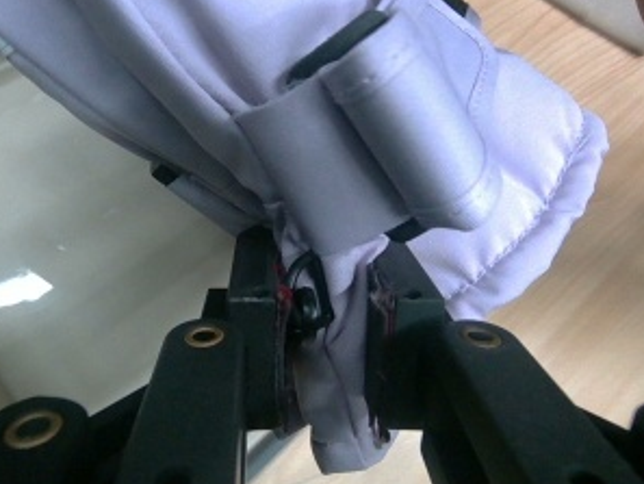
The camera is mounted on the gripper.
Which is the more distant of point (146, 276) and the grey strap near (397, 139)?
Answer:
point (146, 276)
